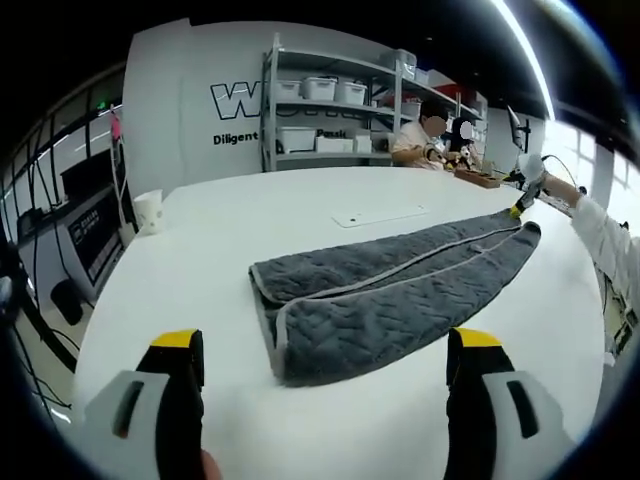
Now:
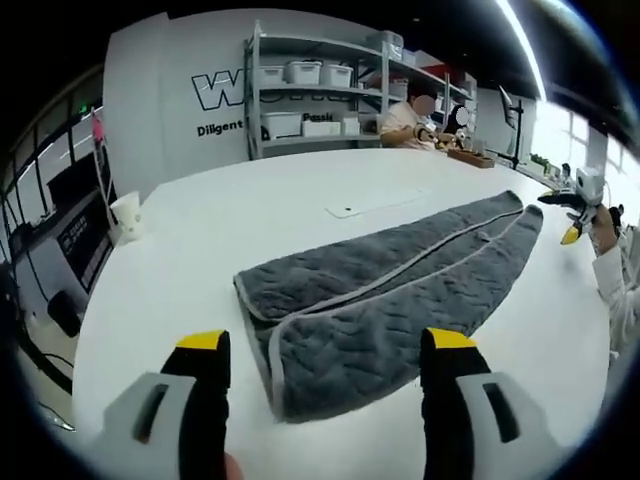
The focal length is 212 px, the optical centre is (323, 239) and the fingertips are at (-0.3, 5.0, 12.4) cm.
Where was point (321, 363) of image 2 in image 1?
[319, 335]
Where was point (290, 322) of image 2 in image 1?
[295, 302]
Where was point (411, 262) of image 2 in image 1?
[404, 265]
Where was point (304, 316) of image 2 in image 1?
[308, 300]
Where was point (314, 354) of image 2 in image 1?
[314, 327]
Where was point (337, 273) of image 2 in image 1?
[339, 269]
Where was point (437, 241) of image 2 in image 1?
[431, 250]
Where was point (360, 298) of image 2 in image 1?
[357, 291]
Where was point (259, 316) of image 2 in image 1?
[270, 297]
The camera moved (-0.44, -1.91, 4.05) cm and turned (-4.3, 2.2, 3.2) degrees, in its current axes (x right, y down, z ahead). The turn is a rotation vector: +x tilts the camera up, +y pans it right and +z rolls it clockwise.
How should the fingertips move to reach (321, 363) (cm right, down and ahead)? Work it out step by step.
In image 1: (319, 335)
Lens distortion: too large to triangulate
Depth by eye: about 13.0 cm
Right of the camera: about -0.1 cm
Down from the camera: about 8.7 cm
From the fingertips = (right, down, depth) - fingertips = (-0.1, 8.7, 13.0) - (-0.3, 5.0, 12.4) = (0.2, 3.7, 0.6) cm
Would closing now pinch that exact spot? no
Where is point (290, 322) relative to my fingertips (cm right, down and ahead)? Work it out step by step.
In image 1: (295, 302)
Lens distortion: too large to triangulate
Depth by eye: about 16.2 cm
Right of the camera: about -2.7 cm
Down from the camera: about 6.8 cm
From the fingertips = (right, down, depth) - fingertips = (-2.7, 6.8, 16.2) - (-0.3, 5.0, 12.4) = (-2.4, 1.8, 3.8) cm
Would closing now pinch that exact spot? no
